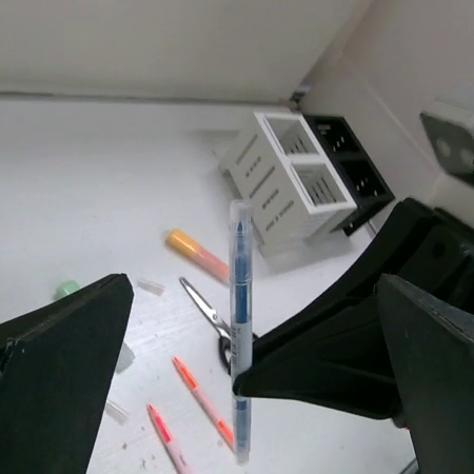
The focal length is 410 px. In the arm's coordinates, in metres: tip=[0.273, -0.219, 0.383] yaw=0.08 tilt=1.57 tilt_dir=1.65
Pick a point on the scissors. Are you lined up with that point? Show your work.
Scissors: pixel (222, 329)
Where the gripper would land if lowered vertically: (81, 459)
Offset right in the picture ≈ 0.137 m
Offset up in the picture ≈ 0.170 m
Picture right, in the arm's axes = (cos(yaw), sin(yaw)) = (cos(0.08), sin(0.08)) = (0.997, 0.080)
Picture up, in the arm's axes = (-sin(yaw), cos(yaw)) = (-0.080, 0.997)
Move = offset right × picture right + offset up × picture up = 0.137 × (0.997, 0.080) + 0.170 × (-0.080, 0.997) = (0.123, 0.180) m
New position = tip + move = (0.273, -0.219) + (0.123, 0.180) = (0.396, -0.039) m
Distance to move = √(0.123² + 0.180²) = 0.218 m
Lined up (within 0.02 m)? 0.218 ≥ 0.02, so no
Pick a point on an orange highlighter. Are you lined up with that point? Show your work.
Orange highlighter: pixel (178, 239)
Where the gripper would land if lowered vertically: (81, 459)
Offset right in the picture ≈ 0.053 m
Offset up in the picture ≈ 0.279 m
Picture right, in the arm's axes = (cos(yaw), sin(yaw)) = (cos(0.08), sin(0.08)) = (0.997, 0.080)
Picture up, in the arm's axes = (-sin(yaw), cos(yaw)) = (-0.080, 0.997)
Move = offset right × picture right + offset up × picture up = 0.053 × (0.997, 0.080) + 0.279 × (-0.080, 0.997) = (0.031, 0.282) m
New position = tip + move = (0.273, -0.219) + (0.031, 0.282) = (0.304, 0.063) m
Distance to move = √(0.031² + 0.282²) = 0.284 m
Lined up (within 0.02 m)? 0.284 ≥ 0.02, so no
